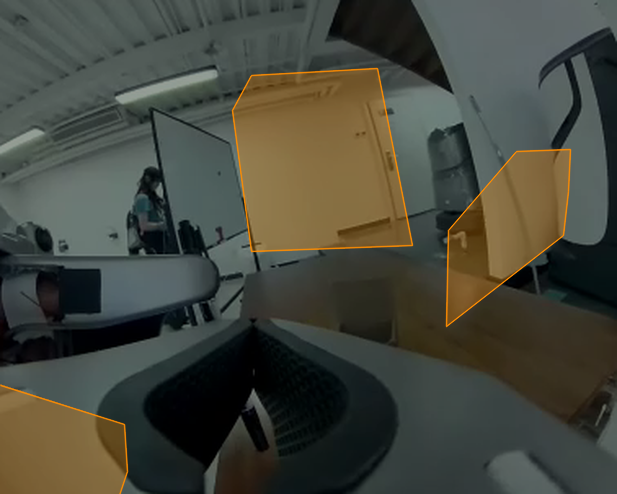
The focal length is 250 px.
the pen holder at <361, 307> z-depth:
1.2 feet
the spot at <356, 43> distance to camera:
6.8 feet
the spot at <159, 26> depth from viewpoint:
4.4 feet
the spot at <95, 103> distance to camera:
6.6 feet
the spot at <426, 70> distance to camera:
7.2 feet
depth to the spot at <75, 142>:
7.6 feet
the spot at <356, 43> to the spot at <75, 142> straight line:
13.0 feet
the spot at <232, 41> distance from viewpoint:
5.7 feet
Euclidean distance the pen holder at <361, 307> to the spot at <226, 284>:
10.1 feet
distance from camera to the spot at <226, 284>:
10.4 feet
